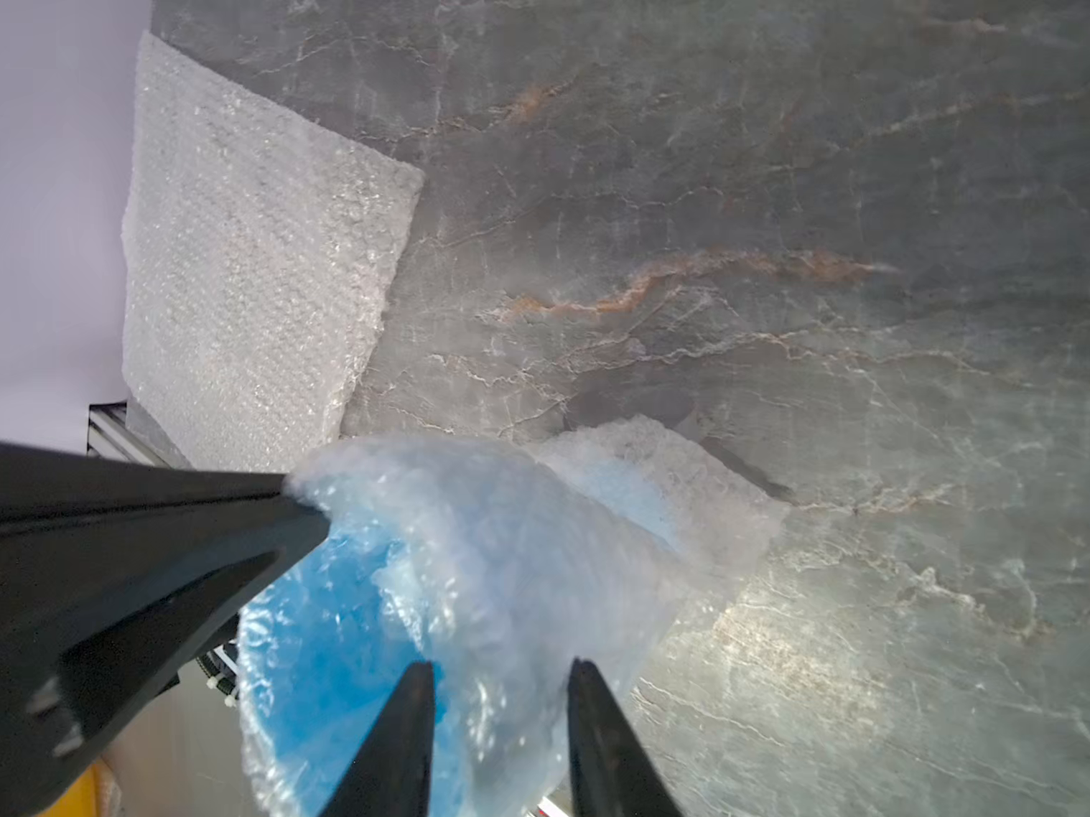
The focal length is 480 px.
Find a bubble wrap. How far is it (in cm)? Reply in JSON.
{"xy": [270, 210], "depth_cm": 36.2}
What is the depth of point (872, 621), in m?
0.200
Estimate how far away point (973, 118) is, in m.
0.173
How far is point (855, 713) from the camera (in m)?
0.206
